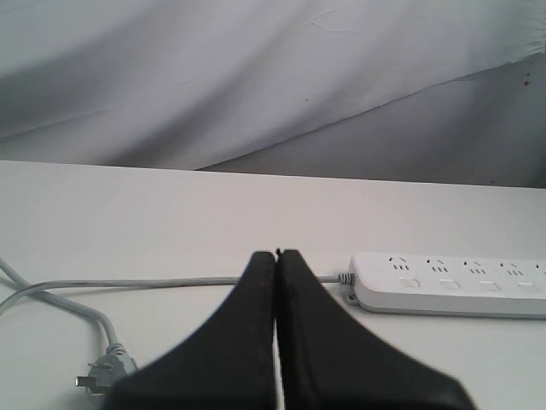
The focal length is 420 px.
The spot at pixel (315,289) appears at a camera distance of 3.6 in.
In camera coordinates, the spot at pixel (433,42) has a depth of 33.9 in.
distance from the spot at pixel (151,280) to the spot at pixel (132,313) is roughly 1.8 in
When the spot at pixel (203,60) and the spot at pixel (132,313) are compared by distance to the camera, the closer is the spot at pixel (132,313).
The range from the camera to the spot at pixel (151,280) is 16.7 in.
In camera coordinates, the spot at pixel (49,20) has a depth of 28.5 in.
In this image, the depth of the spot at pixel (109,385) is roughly 11.3 in.
